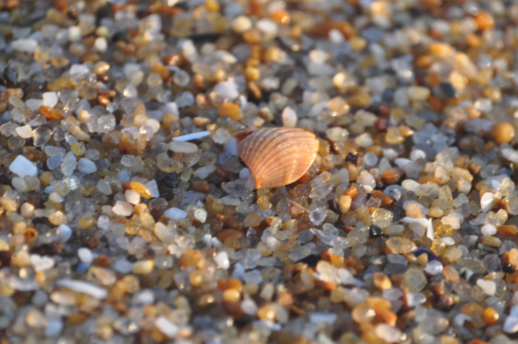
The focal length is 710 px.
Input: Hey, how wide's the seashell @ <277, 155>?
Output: 11 millimeters
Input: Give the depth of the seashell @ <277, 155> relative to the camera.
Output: 101 millimeters
